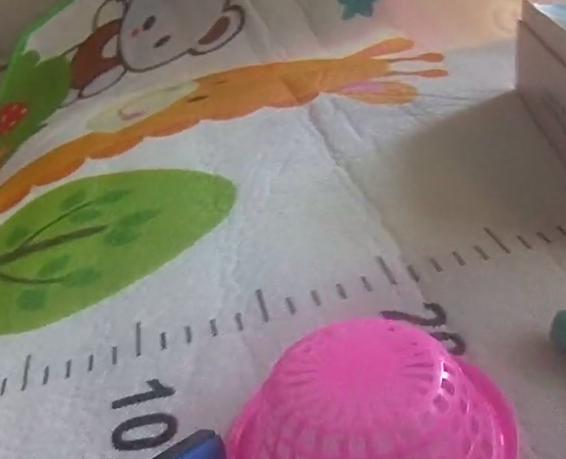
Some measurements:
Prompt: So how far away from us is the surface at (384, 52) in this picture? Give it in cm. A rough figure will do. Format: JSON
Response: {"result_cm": 49}

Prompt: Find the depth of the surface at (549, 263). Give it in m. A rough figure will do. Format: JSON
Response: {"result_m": 0.21}

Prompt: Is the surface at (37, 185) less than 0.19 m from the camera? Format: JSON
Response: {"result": false}

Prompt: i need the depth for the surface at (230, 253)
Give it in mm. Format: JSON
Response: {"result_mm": 257}

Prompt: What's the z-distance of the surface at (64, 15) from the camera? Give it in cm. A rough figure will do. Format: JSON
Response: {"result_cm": 75}

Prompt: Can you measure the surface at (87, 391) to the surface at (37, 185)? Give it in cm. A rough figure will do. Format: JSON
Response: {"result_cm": 21}

